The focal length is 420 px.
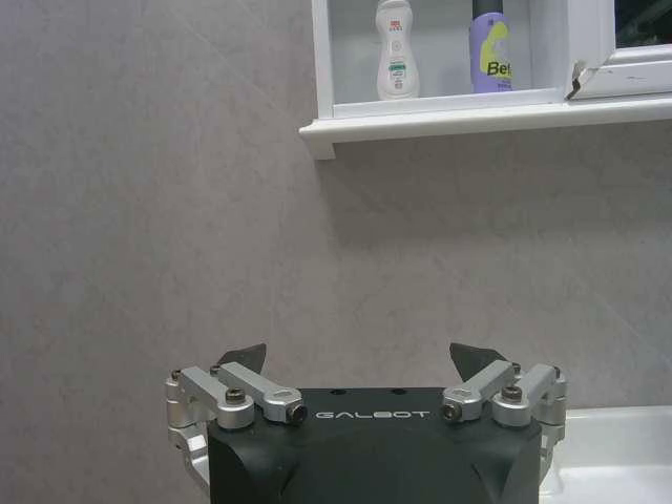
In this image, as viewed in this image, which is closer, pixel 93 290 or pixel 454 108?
pixel 454 108

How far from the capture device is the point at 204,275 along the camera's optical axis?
0.583 m

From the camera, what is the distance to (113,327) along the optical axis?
58.8 centimetres

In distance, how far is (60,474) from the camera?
60.3 centimetres

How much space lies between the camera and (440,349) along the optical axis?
57.5 cm

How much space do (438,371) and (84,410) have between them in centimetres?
51.2

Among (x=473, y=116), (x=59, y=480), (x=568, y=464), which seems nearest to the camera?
(x=473, y=116)

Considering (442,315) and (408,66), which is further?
(442,315)

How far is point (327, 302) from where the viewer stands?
580 millimetres

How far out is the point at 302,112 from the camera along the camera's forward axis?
56.8 centimetres

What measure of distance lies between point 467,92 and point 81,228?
567mm

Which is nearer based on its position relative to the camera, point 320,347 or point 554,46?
point 554,46

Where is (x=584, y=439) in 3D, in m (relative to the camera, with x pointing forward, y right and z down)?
(0.539, 0.327, 0.239)

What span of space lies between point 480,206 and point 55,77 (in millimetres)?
617

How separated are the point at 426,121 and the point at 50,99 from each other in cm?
52.0

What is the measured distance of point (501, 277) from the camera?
56.5 centimetres

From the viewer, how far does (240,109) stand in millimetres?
570

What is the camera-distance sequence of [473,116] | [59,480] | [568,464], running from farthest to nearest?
[59,480] → [568,464] → [473,116]

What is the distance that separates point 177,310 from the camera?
1.921 ft

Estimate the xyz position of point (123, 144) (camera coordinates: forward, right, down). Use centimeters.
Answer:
(57.6, -29.8, -16.0)

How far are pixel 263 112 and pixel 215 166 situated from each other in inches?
3.89

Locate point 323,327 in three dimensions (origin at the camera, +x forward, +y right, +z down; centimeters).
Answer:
(58.2, -1.8, 9.7)

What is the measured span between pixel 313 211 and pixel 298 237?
0.042 meters
